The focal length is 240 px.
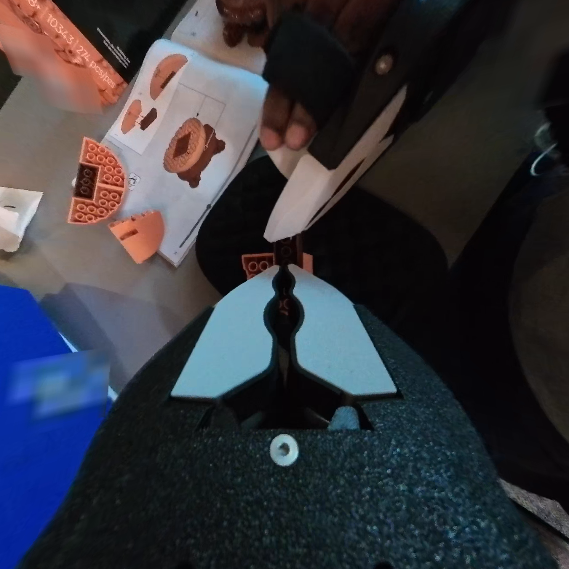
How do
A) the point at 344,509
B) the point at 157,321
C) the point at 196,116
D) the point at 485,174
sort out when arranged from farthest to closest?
the point at 196,116
the point at 157,321
the point at 485,174
the point at 344,509

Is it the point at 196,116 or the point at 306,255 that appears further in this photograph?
the point at 196,116

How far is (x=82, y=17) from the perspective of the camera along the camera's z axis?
0.713 ft

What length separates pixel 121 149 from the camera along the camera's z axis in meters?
0.258

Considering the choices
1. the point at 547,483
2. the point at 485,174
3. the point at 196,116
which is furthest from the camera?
the point at 547,483

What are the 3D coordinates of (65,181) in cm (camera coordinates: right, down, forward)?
(-24.9, -11.7, 27.1)

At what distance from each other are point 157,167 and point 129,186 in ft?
0.120

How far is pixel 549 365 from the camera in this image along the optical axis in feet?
0.530

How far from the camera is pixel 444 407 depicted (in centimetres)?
6.1

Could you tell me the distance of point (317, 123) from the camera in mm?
99

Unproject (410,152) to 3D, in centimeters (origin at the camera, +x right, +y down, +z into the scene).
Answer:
(9.7, -10.1, 18.3)

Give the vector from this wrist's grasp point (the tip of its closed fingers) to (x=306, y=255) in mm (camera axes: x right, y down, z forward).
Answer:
(16, -12, 29)

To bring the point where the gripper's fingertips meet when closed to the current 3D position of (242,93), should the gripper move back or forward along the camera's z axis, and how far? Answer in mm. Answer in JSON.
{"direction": "forward", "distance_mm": 75}

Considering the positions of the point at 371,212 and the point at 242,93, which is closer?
the point at 371,212

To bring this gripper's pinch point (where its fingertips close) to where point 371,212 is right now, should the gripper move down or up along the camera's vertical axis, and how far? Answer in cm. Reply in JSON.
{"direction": "up", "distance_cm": 4.3}

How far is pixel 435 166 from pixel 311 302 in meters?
0.160

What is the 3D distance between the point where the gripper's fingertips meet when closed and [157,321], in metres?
0.140

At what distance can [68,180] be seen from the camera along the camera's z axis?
0.270 meters

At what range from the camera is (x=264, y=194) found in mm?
194

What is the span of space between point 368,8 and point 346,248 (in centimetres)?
11.3

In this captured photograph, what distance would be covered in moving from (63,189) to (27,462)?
0.270 metres

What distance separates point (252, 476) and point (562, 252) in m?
0.216

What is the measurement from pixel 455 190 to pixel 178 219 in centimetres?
23.0

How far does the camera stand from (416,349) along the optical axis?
158 millimetres

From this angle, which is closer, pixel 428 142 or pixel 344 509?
pixel 344 509

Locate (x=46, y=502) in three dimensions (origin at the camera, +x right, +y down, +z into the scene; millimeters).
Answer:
(-124, 113, 124)

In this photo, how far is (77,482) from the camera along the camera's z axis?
4.9cm
